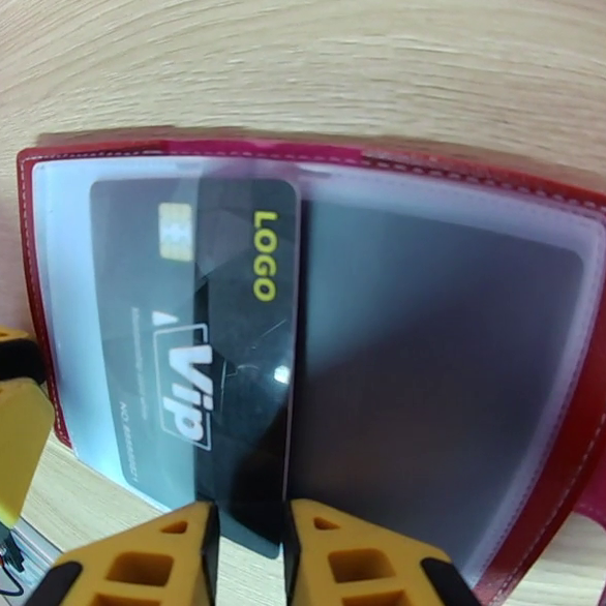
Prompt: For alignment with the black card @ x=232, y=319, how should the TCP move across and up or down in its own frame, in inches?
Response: Left: 0.2 inches / up: 1.7 inches

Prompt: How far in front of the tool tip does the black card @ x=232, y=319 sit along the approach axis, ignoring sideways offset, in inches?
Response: 0.7 inches

